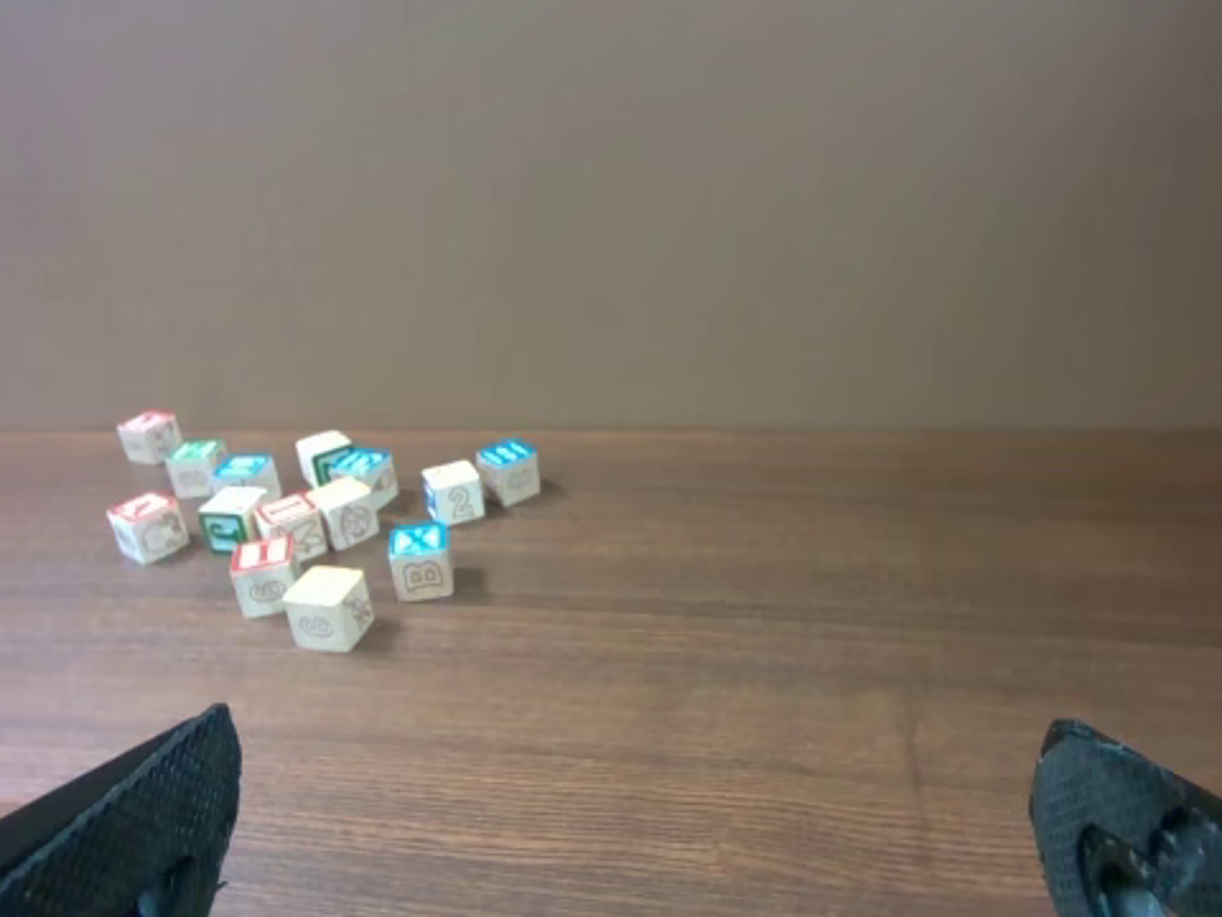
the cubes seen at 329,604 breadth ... 41 mm
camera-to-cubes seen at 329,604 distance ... 396 mm
